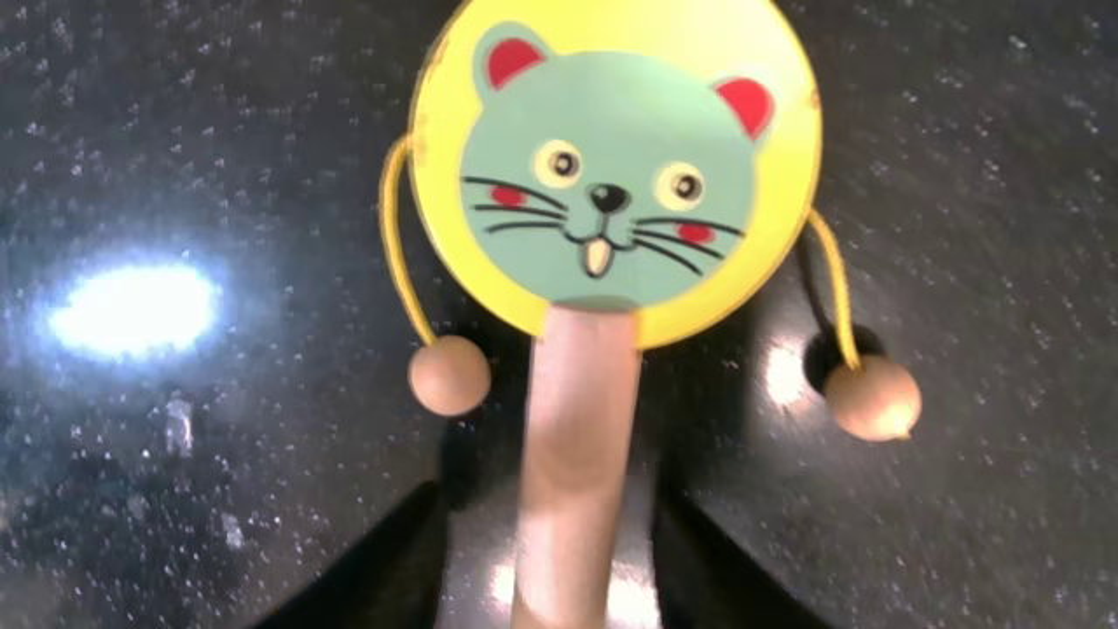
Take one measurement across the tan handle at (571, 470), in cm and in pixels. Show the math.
True size ≈ 1.3 cm
Opposite edges: (522, 466), (624, 476)
Apparent size = sqrt((624 - 522)^2 + (476 - 466)^2) = 102 px
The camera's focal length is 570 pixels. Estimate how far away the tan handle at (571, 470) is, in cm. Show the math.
Depth = focal length * true size / apparent size = 570 * 1.3 / 102 = 7.3 cm
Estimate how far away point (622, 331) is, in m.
0.067
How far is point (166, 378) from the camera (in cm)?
9.1
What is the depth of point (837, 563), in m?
0.092
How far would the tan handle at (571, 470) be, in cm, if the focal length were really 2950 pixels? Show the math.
Depth = focal length * true size / apparent size = 2950 * 1.3 / 102 = 37.6 cm
